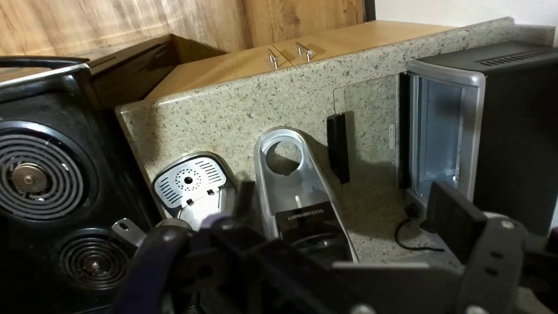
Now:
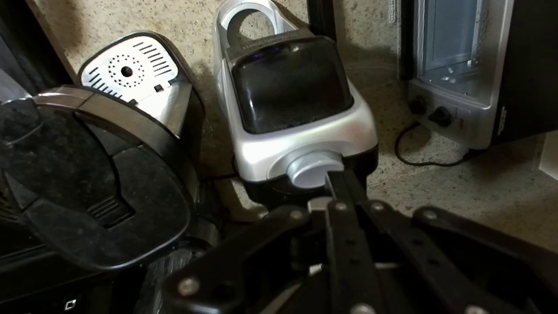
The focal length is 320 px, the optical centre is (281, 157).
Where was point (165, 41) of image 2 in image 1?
[219, 158]
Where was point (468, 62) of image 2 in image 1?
[453, 177]
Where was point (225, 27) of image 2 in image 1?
[265, 152]
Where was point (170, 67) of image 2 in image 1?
[220, 177]
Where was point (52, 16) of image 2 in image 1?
[140, 142]
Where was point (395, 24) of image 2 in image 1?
[395, 146]
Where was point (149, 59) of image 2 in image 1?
[206, 172]
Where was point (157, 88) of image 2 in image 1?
[209, 191]
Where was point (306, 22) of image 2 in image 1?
[325, 144]
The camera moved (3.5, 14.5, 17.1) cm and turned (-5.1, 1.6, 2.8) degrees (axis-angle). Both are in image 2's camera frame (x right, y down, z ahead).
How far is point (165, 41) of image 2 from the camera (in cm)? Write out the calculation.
In image 1: (219, 158)
Lens distortion: small
With the camera's turn undone = (219, 158) rotated by (5.1, -1.6, -2.8) degrees = (209, 133)
Shift in y = 133 − 41 = 92 px
Pixels from centre = 133 − 157 = -24 px
Depth = (focal length × move down − pixels from centre × move ahead) ÷ shift = (320 × 14.5 − (-24) × 17.1) ÷ 92 = (4640 − (-410.4)) ÷ 92 = 5050.4 ÷ 92 = 54.9 cm
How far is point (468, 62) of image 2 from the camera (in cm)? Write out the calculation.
In image 1: (453, 177)
Lens distortion: small
With the camera's turn undone = (453, 177) rotated by (5.1, -1.6, -2.8) degrees = (442, 140)
Shift in y = 140 − 62 = 78 px
Pixels from centre = 140 − 157 = -17 px
Depth = (focal length × move down − pixels from centre × move ahead) ÷ shift = (320 × 14.5 − (-17) × 17.1) ÷ 78 = (4640 − (-290.7)) ÷ 78 = 4930.7 ÷ 78 = 63.2 cm
